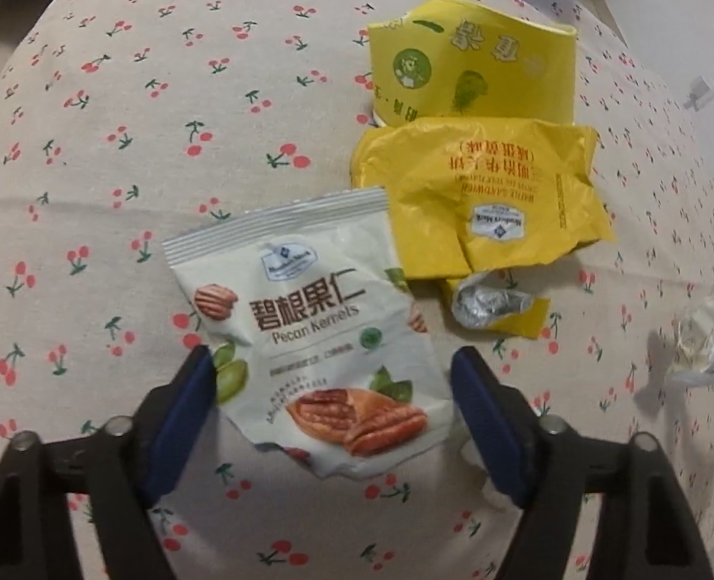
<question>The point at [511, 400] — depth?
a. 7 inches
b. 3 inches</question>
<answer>b</answer>
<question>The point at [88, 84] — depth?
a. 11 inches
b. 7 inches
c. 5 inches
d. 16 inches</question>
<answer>c</answer>
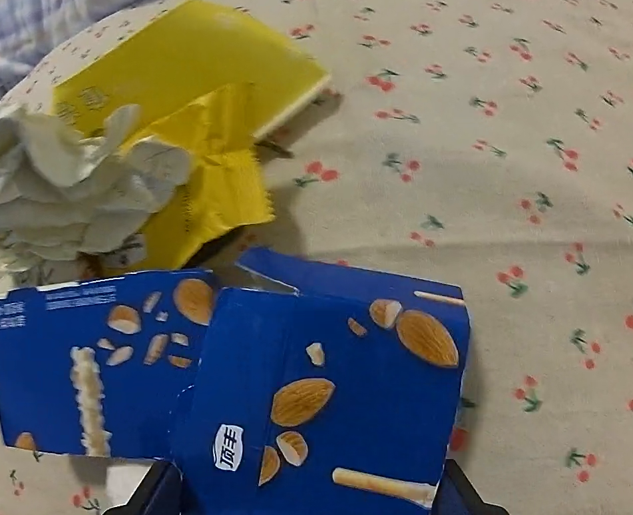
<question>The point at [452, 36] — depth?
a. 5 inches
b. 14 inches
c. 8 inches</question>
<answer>c</answer>
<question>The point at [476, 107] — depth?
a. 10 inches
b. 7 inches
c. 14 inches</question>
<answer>b</answer>
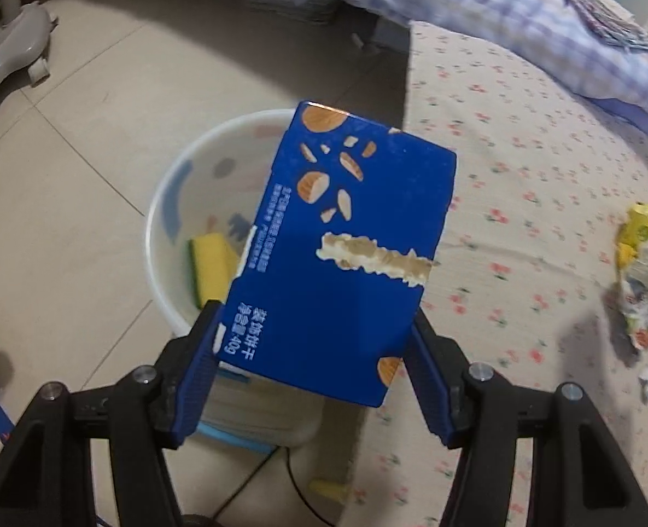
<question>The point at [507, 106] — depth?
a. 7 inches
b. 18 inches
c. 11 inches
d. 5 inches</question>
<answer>c</answer>
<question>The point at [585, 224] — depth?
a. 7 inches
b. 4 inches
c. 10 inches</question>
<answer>c</answer>
